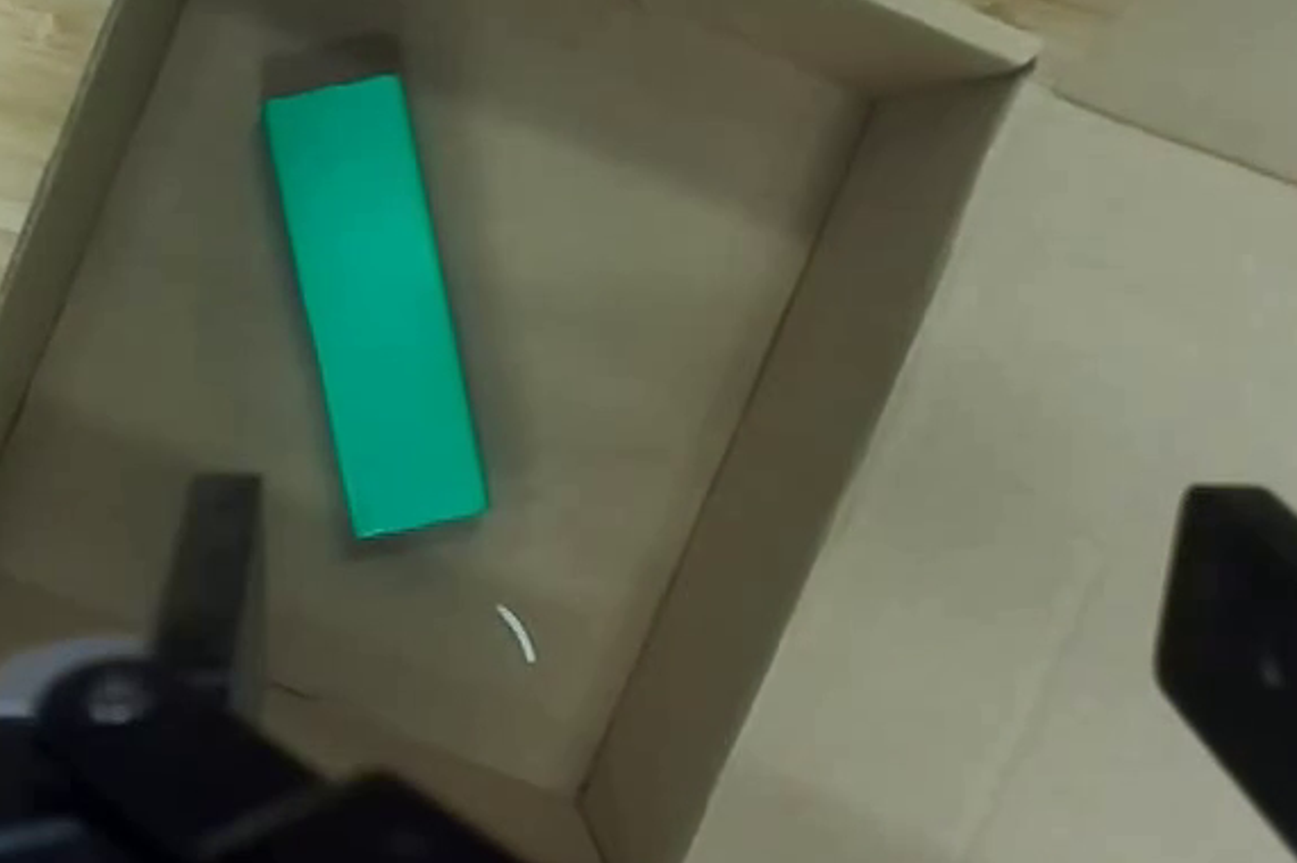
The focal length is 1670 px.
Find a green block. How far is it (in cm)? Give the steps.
Location: (339, 130)
Opposite edges: (329, 88), (420, 526)
Size in pixels = √((420 - 329)² + (526 - 88)²) = 447 px
Real size ≈ 8.9 cm
Depth = focal length × real size / size in pixels = 1670 × 8.9 / 447 = 33.3 cm
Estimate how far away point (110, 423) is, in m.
0.346
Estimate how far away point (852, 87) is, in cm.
34.8
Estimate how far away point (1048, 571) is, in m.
0.280
